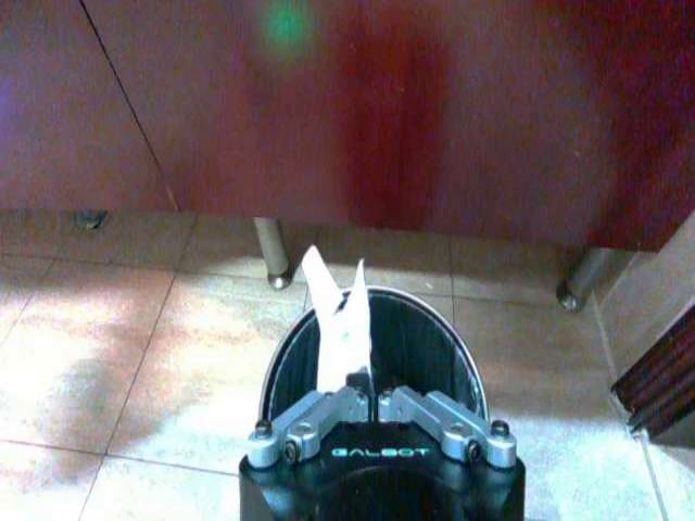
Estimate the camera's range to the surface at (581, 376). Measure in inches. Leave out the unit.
24.5
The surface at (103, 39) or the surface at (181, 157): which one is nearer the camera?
surface at (103, 39)
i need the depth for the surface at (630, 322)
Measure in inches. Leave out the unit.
23.0
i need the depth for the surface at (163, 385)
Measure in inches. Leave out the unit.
25.4
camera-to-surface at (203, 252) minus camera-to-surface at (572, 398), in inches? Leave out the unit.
7.3
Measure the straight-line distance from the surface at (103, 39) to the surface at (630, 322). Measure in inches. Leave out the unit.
32.7
